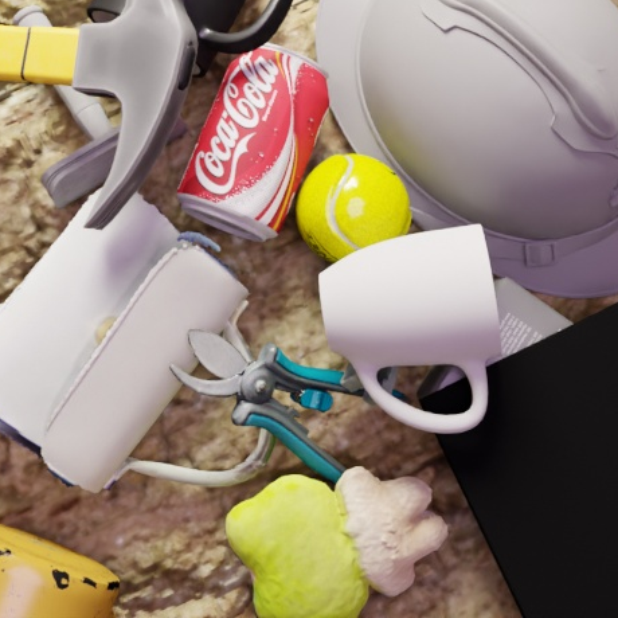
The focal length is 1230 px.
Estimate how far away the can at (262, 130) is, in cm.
71.6
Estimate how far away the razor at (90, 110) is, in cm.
73.0
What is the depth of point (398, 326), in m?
0.627
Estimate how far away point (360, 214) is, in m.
0.679
